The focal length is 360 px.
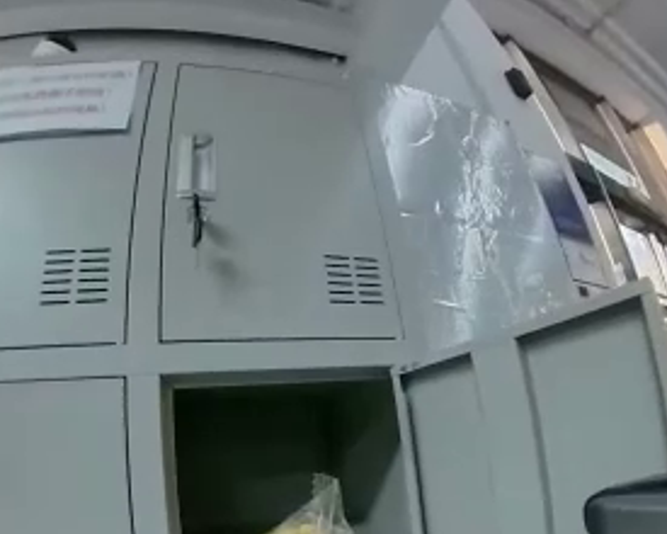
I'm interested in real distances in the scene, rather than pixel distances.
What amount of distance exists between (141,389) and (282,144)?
342 millimetres

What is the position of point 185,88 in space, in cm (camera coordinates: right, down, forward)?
(-19.0, -24.7, 47.8)

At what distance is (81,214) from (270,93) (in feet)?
1.012

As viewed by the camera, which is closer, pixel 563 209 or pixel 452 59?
pixel 563 209

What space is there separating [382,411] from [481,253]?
1.021 feet

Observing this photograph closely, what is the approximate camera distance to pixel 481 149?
0.770m

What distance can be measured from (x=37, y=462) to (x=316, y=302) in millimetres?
304

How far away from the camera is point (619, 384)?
0.216m

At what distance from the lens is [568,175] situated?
186.7cm

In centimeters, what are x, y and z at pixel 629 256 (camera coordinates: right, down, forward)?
(222.0, -21.7, 245.2)

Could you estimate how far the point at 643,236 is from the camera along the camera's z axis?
2.982 m

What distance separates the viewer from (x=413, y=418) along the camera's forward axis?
14.25 inches

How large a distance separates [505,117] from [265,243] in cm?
192.5

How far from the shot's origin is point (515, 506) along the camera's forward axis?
0.234 meters

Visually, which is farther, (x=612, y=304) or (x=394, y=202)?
(x=394, y=202)

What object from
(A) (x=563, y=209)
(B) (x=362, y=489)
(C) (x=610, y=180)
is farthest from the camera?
(C) (x=610, y=180)

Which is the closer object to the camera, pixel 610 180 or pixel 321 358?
pixel 321 358

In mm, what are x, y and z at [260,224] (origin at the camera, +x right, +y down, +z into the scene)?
(-79, -48, 408)

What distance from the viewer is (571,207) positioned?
1.694 m

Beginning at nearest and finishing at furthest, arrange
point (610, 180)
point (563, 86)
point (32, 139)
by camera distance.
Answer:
point (32, 139)
point (610, 180)
point (563, 86)

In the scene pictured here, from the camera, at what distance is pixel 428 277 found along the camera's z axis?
1.748ft

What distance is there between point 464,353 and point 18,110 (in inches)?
22.91

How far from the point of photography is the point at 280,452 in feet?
2.129
